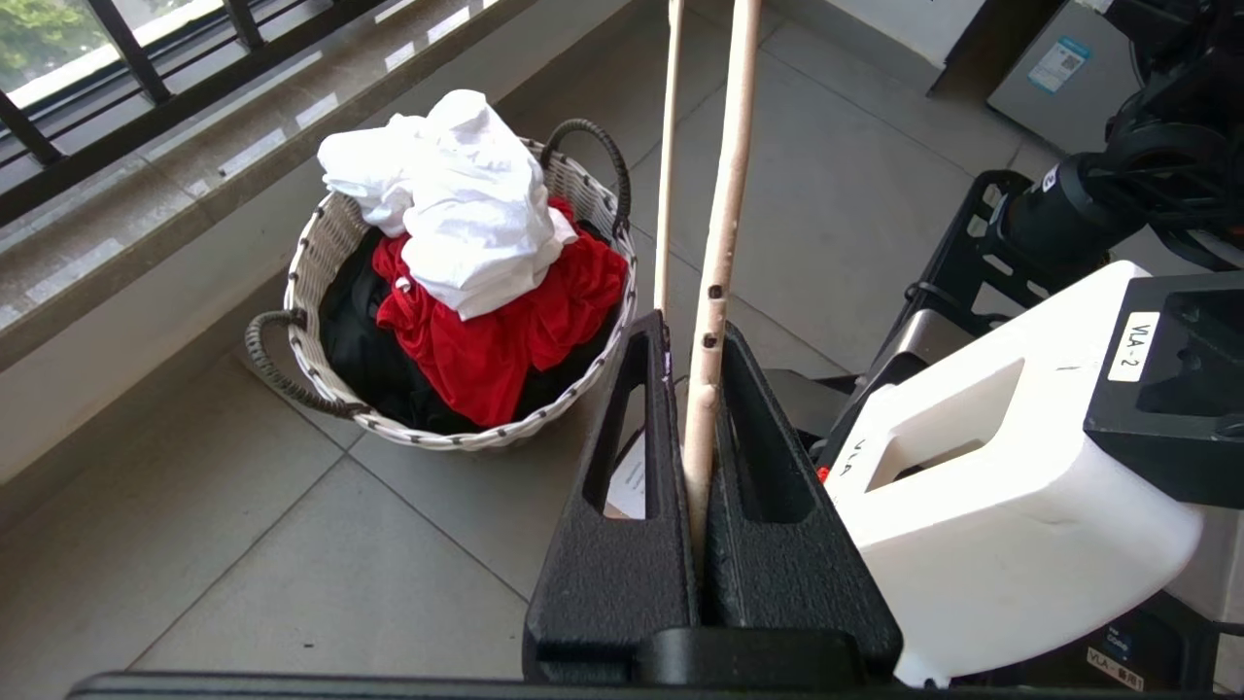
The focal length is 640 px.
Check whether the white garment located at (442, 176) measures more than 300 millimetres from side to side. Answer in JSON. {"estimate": false}
